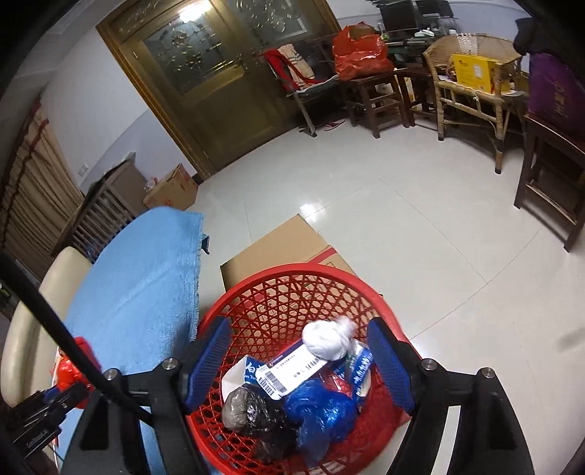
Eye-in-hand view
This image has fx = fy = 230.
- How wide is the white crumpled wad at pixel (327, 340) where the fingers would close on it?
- 5.8 cm
